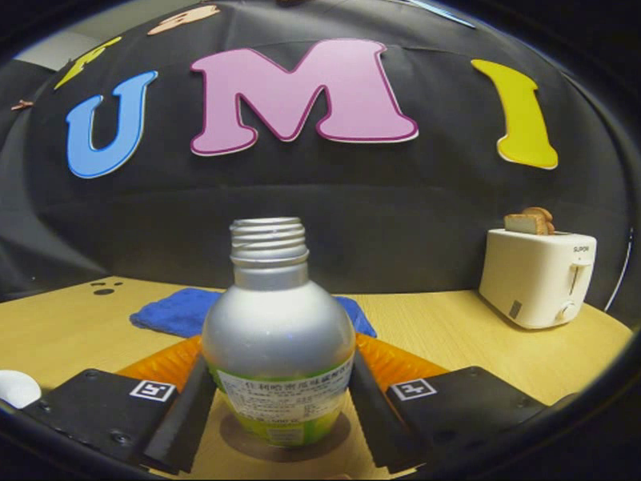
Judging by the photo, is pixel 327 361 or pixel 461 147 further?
pixel 461 147

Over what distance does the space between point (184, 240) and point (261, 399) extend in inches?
17.32

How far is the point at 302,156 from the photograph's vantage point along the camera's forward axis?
38.3 cm

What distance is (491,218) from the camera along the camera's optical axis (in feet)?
1.317

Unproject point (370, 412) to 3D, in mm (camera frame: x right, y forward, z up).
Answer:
(22, 74, -73)

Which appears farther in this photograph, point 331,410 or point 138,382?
point 331,410

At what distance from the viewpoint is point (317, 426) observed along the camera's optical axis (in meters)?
0.100

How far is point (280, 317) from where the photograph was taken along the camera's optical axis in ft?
0.285

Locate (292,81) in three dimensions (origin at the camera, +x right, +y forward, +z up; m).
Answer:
(-0.034, 0.339, 0.298)

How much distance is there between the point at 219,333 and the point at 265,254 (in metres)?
0.040

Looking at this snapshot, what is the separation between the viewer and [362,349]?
0.120m

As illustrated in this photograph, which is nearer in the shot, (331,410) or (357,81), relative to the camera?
(331,410)

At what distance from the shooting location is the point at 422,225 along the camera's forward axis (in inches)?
16.39

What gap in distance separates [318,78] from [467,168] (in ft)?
0.991

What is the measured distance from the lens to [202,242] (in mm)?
442

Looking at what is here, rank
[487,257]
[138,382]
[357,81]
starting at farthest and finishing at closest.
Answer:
1. [487,257]
2. [357,81]
3. [138,382]

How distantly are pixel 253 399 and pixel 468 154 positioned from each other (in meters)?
0.470

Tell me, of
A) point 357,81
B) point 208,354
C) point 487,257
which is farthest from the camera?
point 487,257

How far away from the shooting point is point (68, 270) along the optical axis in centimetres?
38.9

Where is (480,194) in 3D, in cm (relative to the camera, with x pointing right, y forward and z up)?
(29.5, 38.7, 9.3)

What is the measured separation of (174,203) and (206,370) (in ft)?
1.370

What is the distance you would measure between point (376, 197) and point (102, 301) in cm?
60.2

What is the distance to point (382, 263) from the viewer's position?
0.449m
